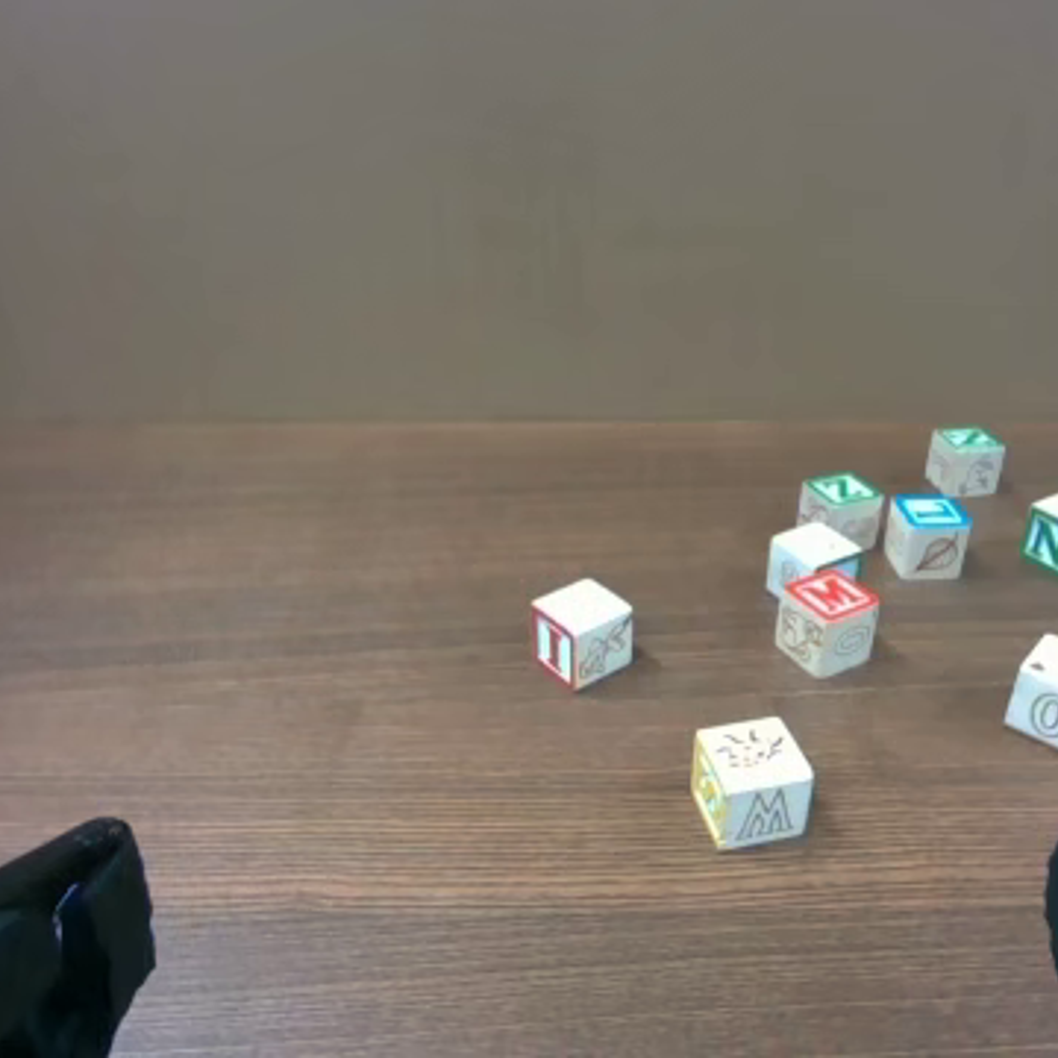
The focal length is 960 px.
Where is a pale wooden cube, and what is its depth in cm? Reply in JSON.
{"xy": [753, 780], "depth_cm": 30.7}
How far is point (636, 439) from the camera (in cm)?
60.1
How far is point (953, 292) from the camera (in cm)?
59.5
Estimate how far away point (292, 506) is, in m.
0.521
